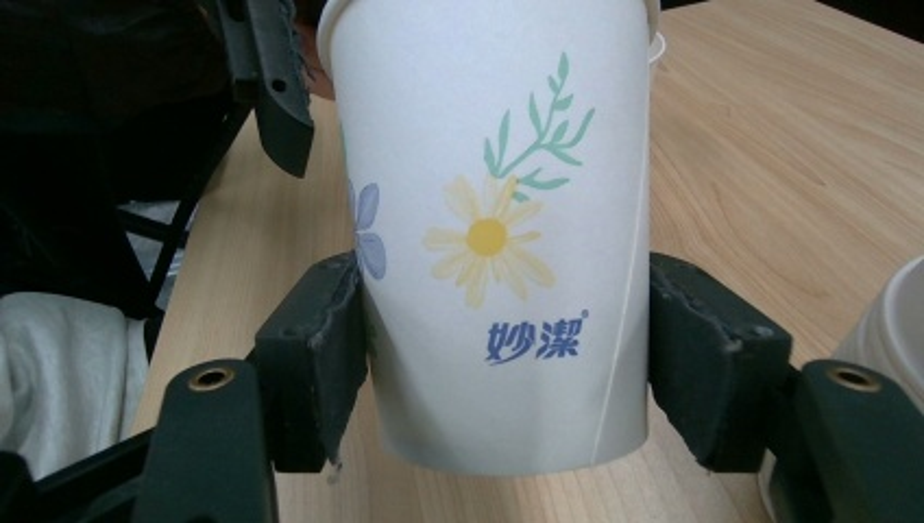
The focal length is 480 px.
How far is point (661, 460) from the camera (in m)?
0.189
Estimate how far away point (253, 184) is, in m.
0.373
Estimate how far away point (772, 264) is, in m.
0.251
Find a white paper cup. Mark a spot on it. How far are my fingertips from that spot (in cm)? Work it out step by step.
Where the fingertips would meet: pixel (498, 289), depth ~ 11.2 cm
White paper cup: pixel (491, 90), depth ~ 6.5 cm
Ahead = object depth - fingertip depth = 6.5 - 11.2 = -4.7 cm
Right of the fingertips ~ -0.5 cm
Down from the fingertips ~ -3.0 cm
Distance = sqrt(ahead**2 + right**2 + down**2) = sqrt((-4.7)**2 + (-0.5)**2 + (-3.0)**2) = 5.6 cm
